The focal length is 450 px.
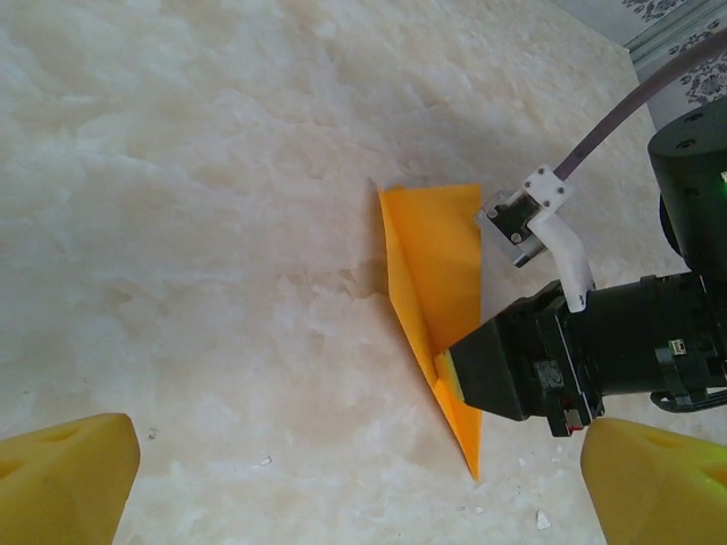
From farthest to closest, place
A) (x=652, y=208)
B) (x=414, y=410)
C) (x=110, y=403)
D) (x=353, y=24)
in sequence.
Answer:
(x=652, y=208), (x=353, y=24), (x=414, y=410), (x=110, y=403)

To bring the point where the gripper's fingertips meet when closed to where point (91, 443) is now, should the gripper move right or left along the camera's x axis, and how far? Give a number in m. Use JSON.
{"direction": "left", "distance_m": 0.049}

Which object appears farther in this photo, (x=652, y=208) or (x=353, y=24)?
(x=652, y=208)

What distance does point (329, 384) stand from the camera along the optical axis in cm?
26.1

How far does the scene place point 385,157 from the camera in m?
0.343

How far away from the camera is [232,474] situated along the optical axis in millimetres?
218

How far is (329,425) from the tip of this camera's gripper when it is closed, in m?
0.168

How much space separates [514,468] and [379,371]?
13.1cm

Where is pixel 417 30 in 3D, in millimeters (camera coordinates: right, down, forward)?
(58, -232, 418)

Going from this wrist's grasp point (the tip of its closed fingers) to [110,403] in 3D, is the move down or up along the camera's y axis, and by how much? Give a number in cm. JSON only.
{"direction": "down", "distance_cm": 2.3}

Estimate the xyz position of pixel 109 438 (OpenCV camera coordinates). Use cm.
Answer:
(-4.8, 3.2, 8.6)

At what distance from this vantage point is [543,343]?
0.727 feet

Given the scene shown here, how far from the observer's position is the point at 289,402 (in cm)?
24.4

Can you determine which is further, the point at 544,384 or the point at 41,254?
the point at 544,384

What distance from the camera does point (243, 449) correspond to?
0.735 ft

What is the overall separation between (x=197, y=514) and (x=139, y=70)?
239 millimetres

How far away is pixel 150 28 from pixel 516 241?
0.816ft

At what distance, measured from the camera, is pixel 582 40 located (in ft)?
2.090

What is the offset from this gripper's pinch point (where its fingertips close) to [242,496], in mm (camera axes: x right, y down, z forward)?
(-56, 74, 123)

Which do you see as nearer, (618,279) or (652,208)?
(618,279)

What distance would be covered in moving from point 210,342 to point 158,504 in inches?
3.02

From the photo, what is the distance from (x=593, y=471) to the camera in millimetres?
91

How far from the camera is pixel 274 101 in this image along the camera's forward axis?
300 mm

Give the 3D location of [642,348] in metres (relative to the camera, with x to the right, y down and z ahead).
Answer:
(0.134, 0.034, 0.208)

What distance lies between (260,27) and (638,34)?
2.389 ft

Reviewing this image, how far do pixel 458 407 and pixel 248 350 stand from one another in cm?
14.4

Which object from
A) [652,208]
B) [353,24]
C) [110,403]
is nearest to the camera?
[110,403]
